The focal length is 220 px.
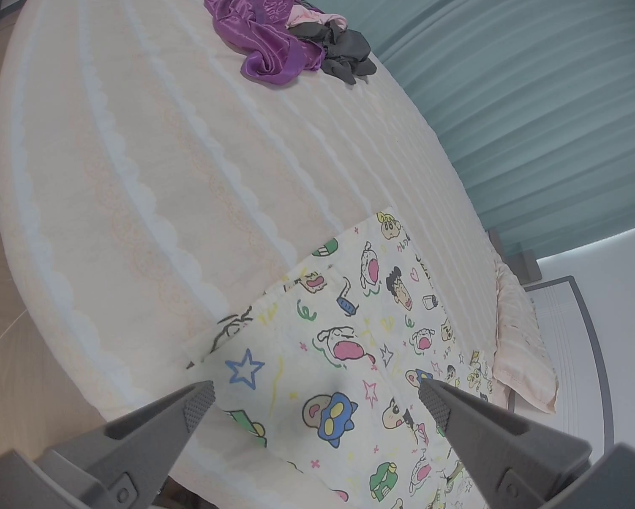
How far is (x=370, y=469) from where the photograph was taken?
150 mm

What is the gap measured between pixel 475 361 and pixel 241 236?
20.66 inches

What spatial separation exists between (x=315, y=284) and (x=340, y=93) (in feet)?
1.370

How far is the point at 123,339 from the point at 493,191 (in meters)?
1.780

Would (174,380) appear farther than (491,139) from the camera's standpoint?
No

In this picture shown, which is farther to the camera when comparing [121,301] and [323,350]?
[323,350]

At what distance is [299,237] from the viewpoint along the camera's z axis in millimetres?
204

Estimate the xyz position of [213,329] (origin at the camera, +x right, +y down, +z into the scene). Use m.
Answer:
(-0.064, 0.045, 0.122)

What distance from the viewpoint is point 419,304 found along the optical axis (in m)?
0.297

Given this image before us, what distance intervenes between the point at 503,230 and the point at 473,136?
701 millimetres

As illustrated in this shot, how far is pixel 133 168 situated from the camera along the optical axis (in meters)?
0.127

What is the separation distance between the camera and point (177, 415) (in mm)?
56

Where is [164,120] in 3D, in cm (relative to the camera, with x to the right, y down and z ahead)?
(-13.2, -12.0, 15.3)

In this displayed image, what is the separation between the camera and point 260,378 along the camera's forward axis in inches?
4.86

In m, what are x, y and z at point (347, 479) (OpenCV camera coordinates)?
(0.028, 0.198, 0.134)

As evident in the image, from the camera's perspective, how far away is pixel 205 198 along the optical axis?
0.517ft

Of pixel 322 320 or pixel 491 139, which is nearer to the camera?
pixel 322 320

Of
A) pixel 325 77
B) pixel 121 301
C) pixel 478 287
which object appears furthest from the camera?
pixel 478 287

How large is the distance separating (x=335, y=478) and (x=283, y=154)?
318 mm

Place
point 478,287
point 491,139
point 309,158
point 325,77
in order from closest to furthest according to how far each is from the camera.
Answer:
point 309,158 → point 325,77 → point 478,287 → point 491,139

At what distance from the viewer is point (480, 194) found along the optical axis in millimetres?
1278

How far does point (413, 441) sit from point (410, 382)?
7.2 centimetres

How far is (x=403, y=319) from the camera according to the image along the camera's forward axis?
0.264m
